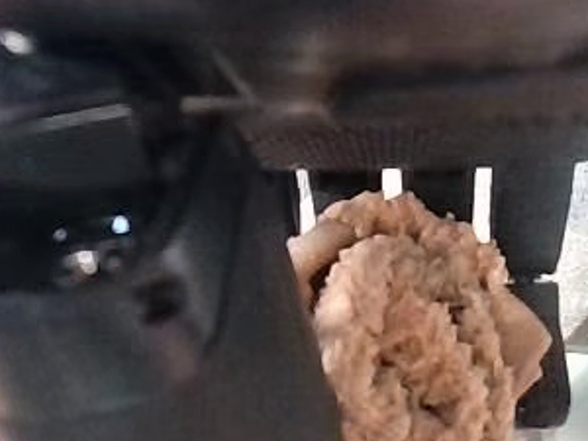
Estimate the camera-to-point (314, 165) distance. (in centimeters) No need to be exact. 8 centimeters
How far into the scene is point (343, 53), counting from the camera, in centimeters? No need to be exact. 6 centimeters
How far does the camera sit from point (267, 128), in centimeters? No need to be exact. 7 centimeters
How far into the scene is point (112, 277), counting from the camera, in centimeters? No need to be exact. 6 centimeters
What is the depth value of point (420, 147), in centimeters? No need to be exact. 7 centimeters
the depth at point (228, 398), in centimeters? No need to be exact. 7 centimeters
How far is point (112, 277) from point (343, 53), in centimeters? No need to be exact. 3 centimeters
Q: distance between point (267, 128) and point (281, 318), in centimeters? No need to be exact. 2 centimeters
